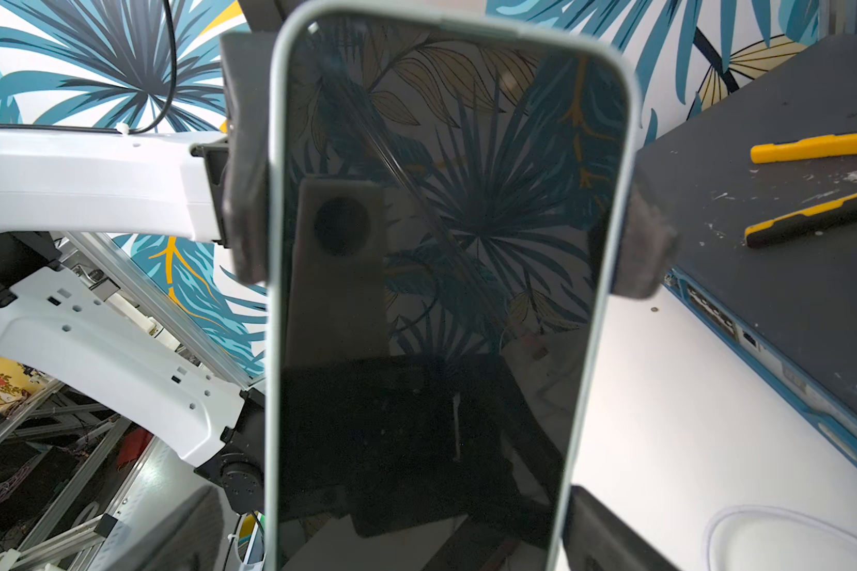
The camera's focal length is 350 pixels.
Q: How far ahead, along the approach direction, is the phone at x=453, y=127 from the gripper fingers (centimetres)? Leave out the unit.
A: 0.7
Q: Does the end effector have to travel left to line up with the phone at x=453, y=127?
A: Nope
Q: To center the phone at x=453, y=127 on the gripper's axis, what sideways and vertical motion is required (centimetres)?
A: 1.1 to the right; 8.7 up
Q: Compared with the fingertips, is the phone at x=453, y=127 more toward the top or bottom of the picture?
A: Top
